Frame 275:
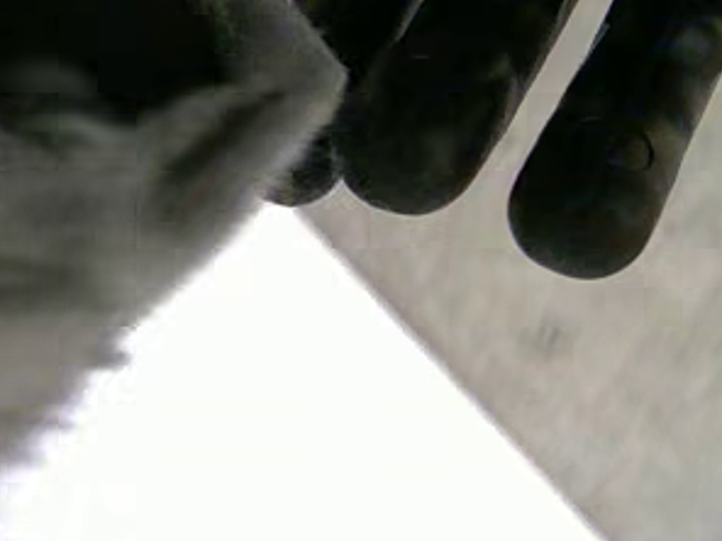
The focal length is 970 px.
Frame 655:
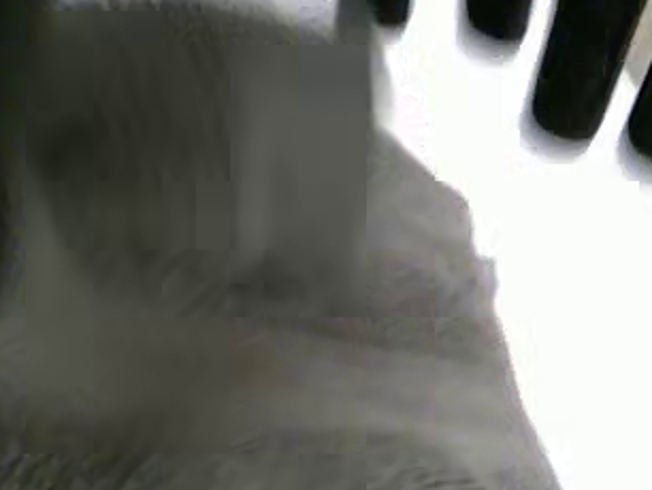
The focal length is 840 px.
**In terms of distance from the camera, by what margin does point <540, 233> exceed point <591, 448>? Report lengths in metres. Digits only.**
0.080

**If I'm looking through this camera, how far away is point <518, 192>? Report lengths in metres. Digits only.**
0.438

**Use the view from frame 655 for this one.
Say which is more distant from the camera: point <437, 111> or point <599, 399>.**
point <437, 111>

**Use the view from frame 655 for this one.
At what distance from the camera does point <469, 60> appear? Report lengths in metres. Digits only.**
0.496

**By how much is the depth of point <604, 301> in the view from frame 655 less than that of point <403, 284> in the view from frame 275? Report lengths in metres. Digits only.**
0.277

